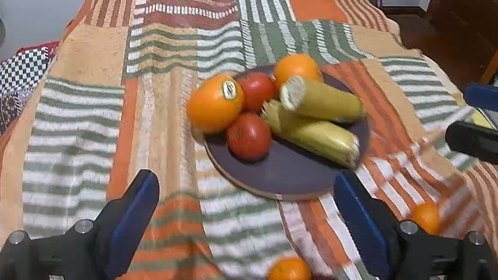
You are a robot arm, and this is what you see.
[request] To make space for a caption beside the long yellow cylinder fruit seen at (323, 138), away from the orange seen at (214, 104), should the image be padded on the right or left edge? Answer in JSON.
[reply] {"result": "right"}
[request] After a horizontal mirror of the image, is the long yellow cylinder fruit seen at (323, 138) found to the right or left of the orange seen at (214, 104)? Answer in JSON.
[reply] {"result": "left"}
